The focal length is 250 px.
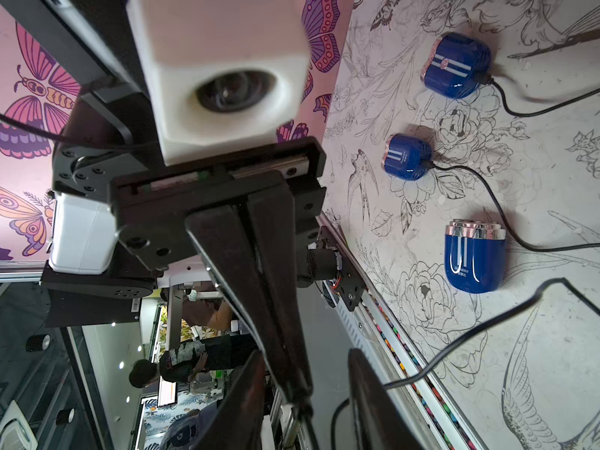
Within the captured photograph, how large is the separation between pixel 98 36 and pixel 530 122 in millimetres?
328

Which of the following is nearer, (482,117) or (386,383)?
(482,117)

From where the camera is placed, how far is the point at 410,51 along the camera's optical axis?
373mm

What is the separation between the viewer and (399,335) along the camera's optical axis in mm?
385

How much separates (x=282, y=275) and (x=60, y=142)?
17.3 centimetres

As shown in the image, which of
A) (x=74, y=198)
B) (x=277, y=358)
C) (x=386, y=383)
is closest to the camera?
(x=277, y=358)

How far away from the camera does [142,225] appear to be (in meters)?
0.10

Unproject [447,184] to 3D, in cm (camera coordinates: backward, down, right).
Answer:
(-31.1, -4.7, 18.5)

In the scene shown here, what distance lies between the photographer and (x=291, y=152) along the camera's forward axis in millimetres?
135

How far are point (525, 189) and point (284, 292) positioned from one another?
10.29 inches

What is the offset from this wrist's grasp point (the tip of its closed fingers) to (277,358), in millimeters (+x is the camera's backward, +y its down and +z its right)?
(-1, -2, -11)

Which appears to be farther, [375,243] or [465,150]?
[375,243]

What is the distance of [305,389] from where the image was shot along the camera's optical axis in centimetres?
9.5

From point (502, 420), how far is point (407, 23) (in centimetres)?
49.2

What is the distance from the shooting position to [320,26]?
610 mm

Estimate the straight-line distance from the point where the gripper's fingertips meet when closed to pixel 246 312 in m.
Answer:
0.03

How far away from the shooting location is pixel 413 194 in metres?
0.36

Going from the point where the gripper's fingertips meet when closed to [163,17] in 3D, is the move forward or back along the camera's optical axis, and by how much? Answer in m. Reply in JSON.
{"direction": "back", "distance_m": 0.054}

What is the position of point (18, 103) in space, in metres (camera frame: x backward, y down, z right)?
(-0.538, -0.237, -0.590)

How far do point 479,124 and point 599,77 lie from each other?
0.302 ft

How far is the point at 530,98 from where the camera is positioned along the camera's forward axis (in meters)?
0.23

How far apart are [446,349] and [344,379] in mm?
295

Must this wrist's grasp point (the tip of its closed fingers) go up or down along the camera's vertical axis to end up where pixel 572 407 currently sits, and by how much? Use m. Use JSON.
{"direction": "down", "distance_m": 0.088}

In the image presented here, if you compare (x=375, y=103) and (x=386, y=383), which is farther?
(x=375, y=103)

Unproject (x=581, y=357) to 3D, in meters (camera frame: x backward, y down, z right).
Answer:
(-0.198, 0.098, 0.223)

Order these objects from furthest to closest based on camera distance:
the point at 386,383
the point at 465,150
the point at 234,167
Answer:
the point at 386,383 > the point at 465,150 > the point at 234,167

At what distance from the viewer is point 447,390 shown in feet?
1.01
